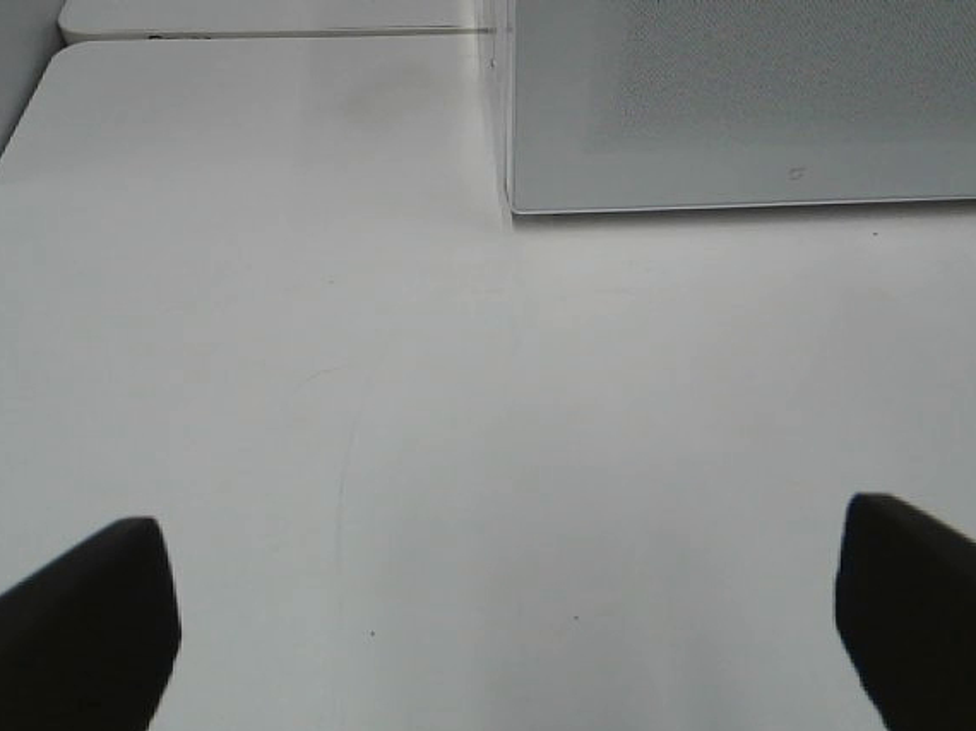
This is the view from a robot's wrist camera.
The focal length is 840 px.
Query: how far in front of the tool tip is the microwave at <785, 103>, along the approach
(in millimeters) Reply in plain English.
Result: The remaining forward travel before the fingers are even with the microwave at <785, 103> is 414 millimeters.
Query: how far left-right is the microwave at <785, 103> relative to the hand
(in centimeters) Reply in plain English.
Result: Laterally, the microwave at <785, 103> lies away from the gripper tips by 16.6 centimeters to the right.
